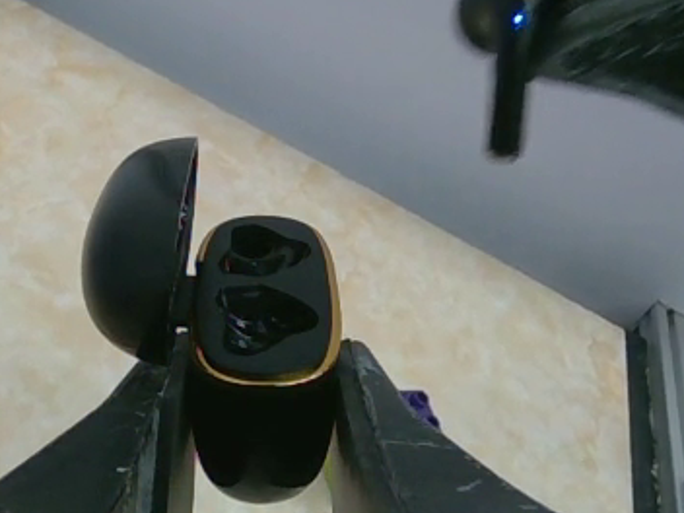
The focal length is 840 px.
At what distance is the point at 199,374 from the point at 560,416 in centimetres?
58.4

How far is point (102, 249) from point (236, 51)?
712mm

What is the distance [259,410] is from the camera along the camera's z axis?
0.117 metres

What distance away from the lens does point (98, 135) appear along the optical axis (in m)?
0.656

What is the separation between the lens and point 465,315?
699 millimetres

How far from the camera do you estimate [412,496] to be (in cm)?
8.4

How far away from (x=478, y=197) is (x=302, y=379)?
0.731m

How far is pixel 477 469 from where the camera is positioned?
0.094 metres

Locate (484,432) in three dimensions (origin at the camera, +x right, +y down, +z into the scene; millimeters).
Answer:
(100, 126, 615)

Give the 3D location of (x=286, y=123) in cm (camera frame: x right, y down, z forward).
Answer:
(-5.7, -13.2, 83.1)

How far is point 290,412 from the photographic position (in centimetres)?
11.8

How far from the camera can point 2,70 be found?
0.659m

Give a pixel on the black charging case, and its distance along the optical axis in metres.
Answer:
(263, 352), 0.119 metres

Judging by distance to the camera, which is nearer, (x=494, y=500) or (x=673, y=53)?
(x=494, y=500)

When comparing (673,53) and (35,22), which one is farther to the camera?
(35,22)

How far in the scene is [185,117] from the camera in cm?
72.9

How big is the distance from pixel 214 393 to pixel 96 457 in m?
0.029
